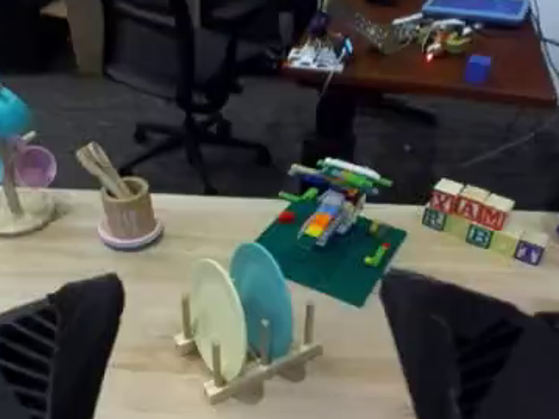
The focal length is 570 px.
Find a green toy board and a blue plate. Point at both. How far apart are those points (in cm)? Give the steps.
Green toy board: pixel (329, 270), depth ≈ 67.8 cm
Blue plate: pixel (257, 274), depth ≈ 54.1 cm
Gap in the image plane ≈ 8.7 cm
Depth gap = 67.8 − 54.1 = 13.7 cm
Total distance = √(gap in the image plane² + depth gap²) = √(8.7² + 13.7²) = 16.2 cm
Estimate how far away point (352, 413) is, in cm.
52.8
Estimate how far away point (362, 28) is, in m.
1.474
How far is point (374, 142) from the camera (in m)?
2.703
